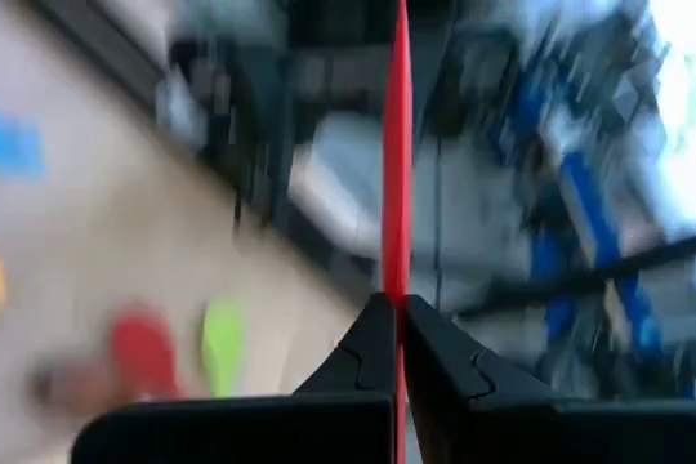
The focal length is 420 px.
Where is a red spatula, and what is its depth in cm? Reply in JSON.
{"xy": [143, 355], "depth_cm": 30.8}
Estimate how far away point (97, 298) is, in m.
0.31
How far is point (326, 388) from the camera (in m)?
0.06
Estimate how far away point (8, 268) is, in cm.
26.8
